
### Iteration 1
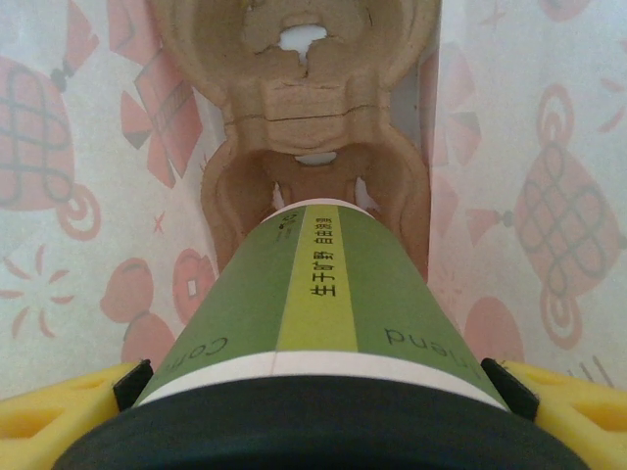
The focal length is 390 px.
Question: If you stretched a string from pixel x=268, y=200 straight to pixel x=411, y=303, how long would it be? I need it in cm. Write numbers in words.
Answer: Fifteen centimetres.


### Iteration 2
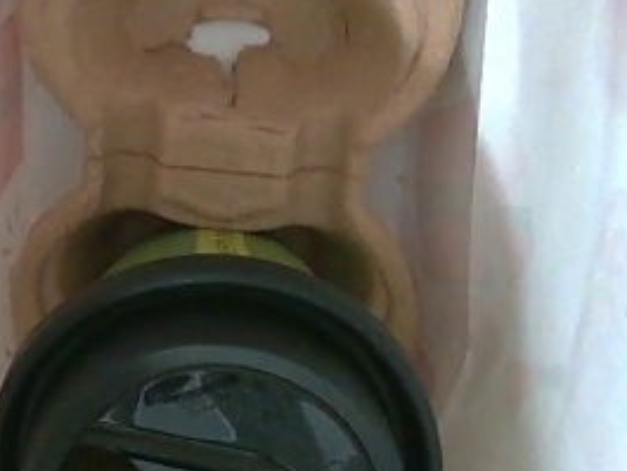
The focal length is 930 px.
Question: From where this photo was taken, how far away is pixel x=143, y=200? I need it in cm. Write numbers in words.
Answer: Twenty-three centimetres.

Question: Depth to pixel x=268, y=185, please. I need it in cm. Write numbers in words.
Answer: Twenty-three centimetres.

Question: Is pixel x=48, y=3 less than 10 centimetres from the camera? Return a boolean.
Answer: False


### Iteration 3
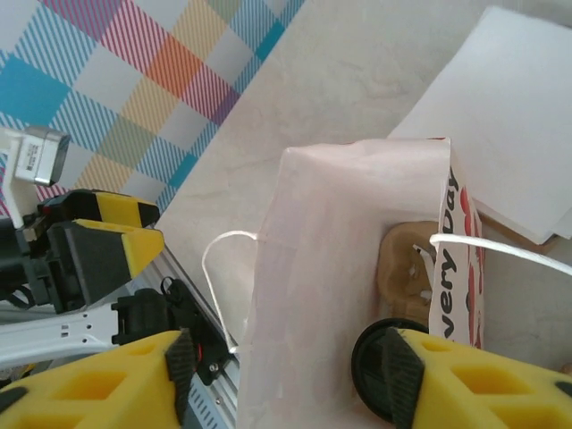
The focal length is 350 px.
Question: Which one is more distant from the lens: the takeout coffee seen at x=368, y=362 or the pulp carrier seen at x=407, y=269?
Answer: The pulp carrier.

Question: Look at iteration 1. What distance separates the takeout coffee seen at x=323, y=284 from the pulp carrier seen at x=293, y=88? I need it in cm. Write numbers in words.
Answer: Eleven centimetres.

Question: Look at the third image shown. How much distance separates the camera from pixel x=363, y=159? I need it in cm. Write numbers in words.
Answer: Twenty-six centimetres.

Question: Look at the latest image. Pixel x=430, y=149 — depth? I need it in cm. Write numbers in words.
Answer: Twenty-one centimetres.

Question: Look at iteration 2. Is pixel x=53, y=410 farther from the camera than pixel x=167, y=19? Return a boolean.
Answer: False

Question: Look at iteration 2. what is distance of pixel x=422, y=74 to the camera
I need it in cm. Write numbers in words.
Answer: Twenty-three centimetres.

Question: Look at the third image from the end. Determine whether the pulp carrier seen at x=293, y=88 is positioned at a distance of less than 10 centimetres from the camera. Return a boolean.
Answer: False

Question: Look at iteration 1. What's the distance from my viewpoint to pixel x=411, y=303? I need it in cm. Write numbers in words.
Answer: Eight centimetres.

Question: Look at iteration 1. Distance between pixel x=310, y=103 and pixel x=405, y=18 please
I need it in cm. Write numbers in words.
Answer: Five centimetres.

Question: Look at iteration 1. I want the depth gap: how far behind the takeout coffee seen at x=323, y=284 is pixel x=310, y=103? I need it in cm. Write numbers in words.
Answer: Eight centimetres.

